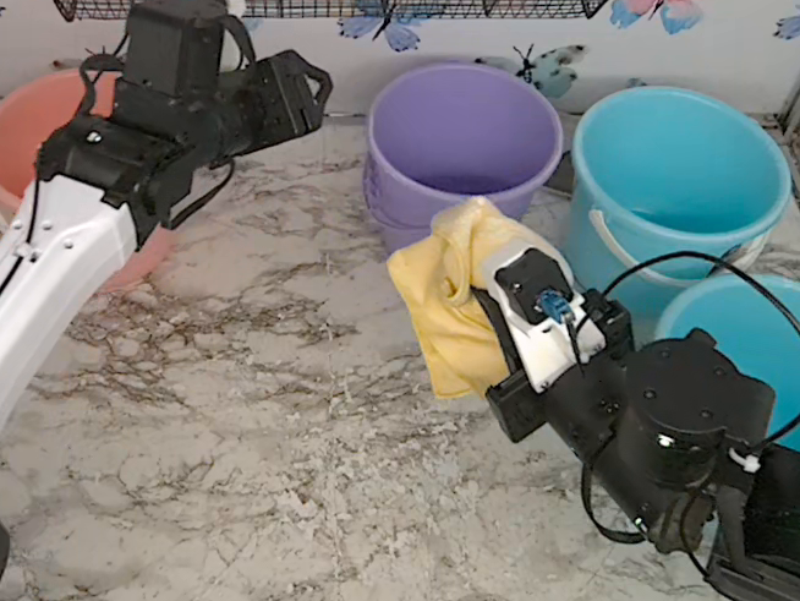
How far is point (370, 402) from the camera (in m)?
0.974
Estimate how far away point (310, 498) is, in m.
0.910
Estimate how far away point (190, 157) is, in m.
0.609
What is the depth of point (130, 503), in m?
0.908
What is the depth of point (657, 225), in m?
0.897
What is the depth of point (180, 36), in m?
0.593
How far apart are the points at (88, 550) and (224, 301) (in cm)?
30.0
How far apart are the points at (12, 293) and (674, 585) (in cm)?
68.1
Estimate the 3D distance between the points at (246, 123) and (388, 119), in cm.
32.8
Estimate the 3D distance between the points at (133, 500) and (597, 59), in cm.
78.6
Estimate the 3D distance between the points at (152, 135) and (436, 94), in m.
0.480
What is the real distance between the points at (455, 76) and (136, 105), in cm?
52.4
